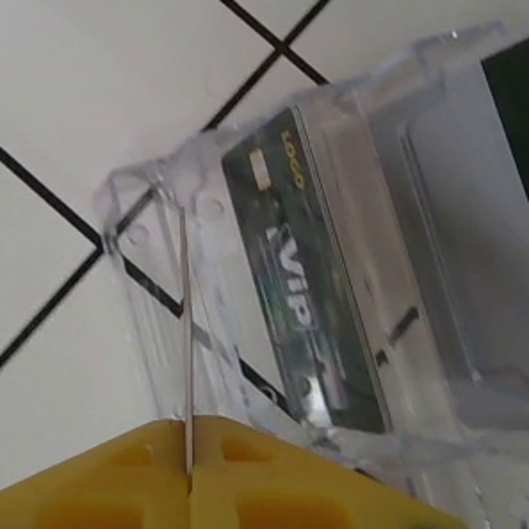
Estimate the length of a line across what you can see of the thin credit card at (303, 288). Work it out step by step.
True size: about 8.5 cm
Edges: (258, 130), (343, 426)
Size in the image = sqrt((343 - 258)^2 + (426 - 130)^2) = 308 px
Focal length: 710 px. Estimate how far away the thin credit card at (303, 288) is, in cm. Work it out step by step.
Distance from the camera = focal length * true size / size in the image = 710 * 8.5 / 308 = 19.6 cm
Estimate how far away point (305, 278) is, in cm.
19.4
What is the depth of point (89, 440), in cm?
23.6
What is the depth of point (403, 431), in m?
0.171
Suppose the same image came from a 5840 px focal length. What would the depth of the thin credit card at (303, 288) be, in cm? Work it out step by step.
Distance from the camera = focal length * true size / size in the image = 5840 * 8.5 / 308 = 161.2 cm
